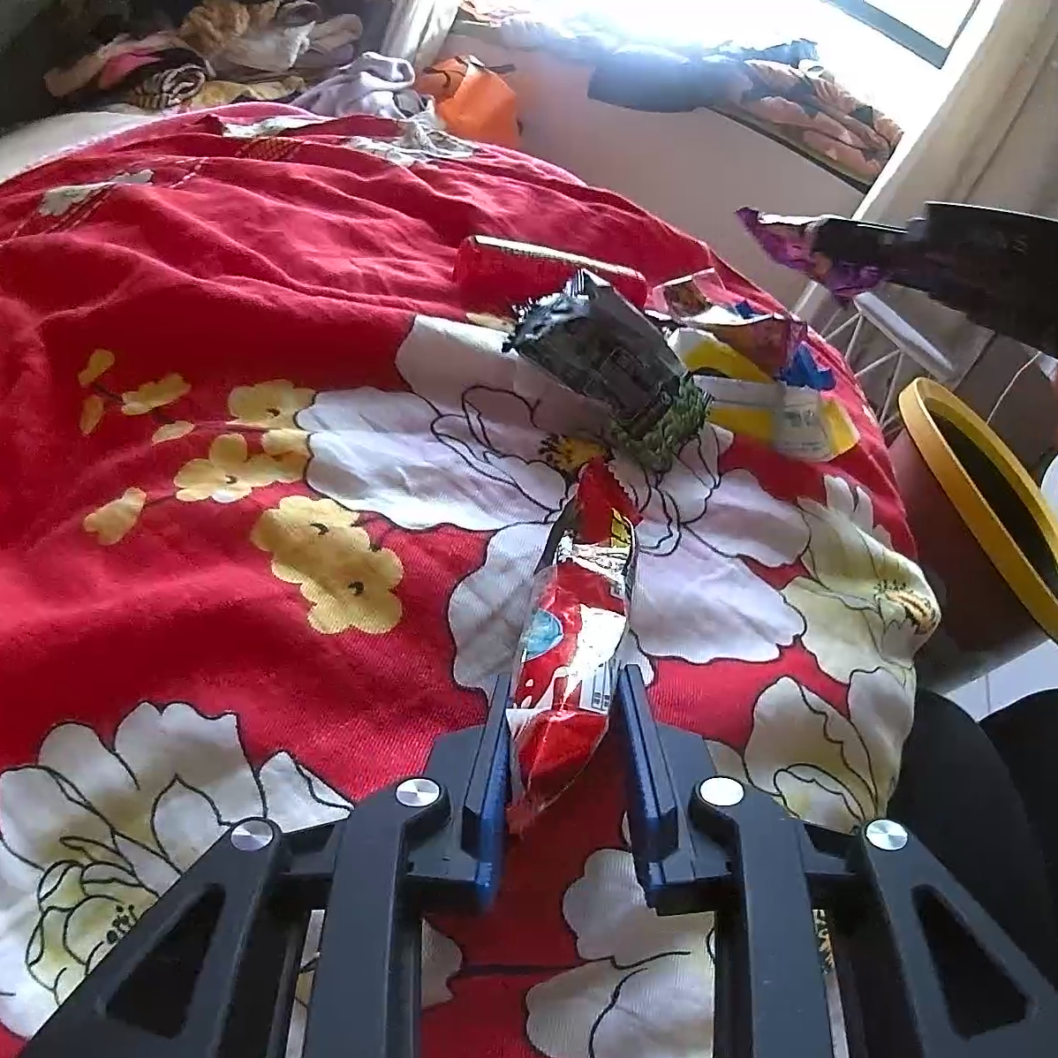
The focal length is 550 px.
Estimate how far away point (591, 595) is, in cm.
12.7
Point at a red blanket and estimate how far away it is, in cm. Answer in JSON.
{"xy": [209, 500], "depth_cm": 11.8}
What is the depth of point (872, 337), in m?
1.047
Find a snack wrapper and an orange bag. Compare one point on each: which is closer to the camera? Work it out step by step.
Snack wrapper: at (568, 652), depth ≈ 11.4 cm
Orange bag: at (474, 102), depth ≈ 103.1 cm
Depths: 11.4 < 103.1
Closer to the camera: snack wrapper
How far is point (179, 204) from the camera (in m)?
0.199
